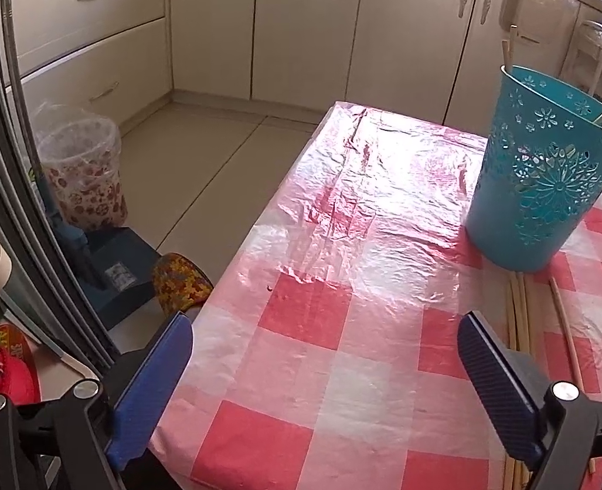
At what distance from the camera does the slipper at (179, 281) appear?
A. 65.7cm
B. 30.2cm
A
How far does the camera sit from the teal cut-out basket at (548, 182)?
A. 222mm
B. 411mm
A
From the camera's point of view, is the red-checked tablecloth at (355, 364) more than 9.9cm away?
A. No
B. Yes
B
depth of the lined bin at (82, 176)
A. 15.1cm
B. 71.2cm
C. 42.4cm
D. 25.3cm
B
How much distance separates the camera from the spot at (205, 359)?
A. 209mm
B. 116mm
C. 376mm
A
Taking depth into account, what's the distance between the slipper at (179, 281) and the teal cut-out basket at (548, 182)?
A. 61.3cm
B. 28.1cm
A
